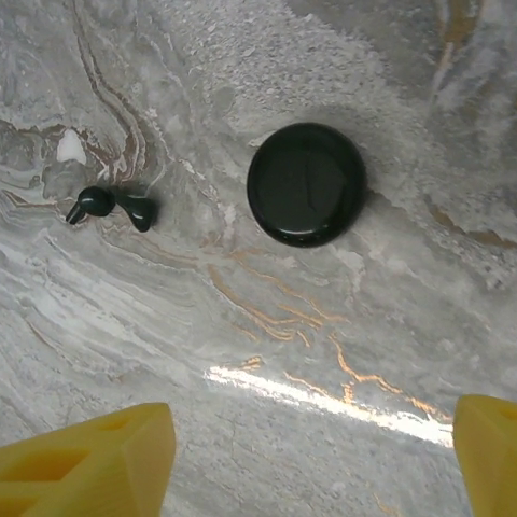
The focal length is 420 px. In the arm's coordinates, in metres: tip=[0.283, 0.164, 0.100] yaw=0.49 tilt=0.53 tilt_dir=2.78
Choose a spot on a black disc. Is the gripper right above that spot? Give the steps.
Black disc: at (307, 184)
Spot straight below the gripper: (388, 333)
Error right in the image: about -0.027 m
Error up in the image: about 0.061 m
Image right, in the arm's axes = (cos(yaw), sin(yaw)) = (cos(0.49), sin(0.49)) = (0.882, 0.471)
Image up, in the arm's axes = (-sin(yaw), cos(yaw)) = (-0.471, 0.882)
Move = error right * image right + error up * image up = -0.027 * (0.882, 0.471) + 0.061 * (-0.471, 0.882) = (-0.053, 0.041) m
Goal = tip + move = (0.283, 0.164) + (-0.053, 0.041) = (0.230, 0.205) m
Distance to move = sqrt((-0.053)^2 + 0.041^2) = 0.067 m
Lined up (within 0.02 m)? 0.067 >= 0.02, so no
